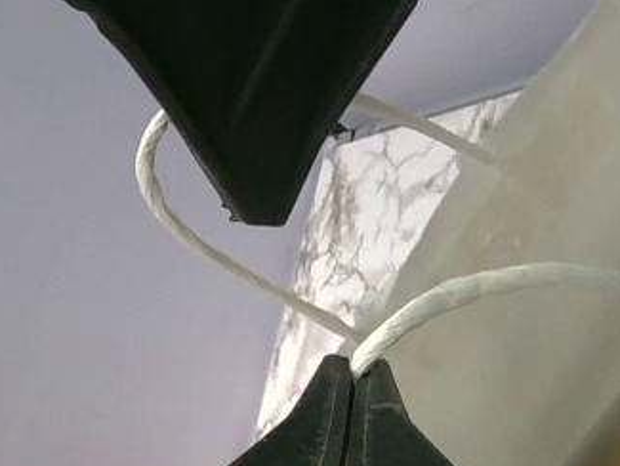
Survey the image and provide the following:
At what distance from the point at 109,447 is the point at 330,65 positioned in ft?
1.958

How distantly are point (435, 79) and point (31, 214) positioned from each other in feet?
1.439

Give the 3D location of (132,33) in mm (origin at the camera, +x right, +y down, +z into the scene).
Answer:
(-33, -37, 146)

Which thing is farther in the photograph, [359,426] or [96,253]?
[96,253]

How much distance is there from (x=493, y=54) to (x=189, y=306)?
0.404m

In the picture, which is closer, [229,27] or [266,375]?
[229,27]

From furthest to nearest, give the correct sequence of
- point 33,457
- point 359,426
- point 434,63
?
point 434,63
point 33,457
point 359,426

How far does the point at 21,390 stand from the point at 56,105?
252mm

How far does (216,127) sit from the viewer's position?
0.565 ft

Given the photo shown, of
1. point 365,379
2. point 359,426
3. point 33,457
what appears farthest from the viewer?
point 33,457

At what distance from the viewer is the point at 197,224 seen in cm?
79.4

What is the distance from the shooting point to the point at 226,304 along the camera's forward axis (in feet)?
2.635

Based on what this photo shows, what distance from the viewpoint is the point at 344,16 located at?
16.3 centimetres

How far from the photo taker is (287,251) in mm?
873

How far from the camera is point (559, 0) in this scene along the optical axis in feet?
2.237

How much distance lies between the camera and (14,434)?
63.3cm

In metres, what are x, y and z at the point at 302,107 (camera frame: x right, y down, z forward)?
(-0.001, -0.029, 0.177)

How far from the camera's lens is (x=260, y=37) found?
0.524 ft

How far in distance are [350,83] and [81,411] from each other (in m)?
0.578

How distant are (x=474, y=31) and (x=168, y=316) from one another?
1.365ft

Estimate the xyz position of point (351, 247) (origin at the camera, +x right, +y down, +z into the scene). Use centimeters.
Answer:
(4.7, 1.6, 81.6)

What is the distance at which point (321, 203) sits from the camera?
88.9 cm

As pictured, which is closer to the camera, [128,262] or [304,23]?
[304,23]
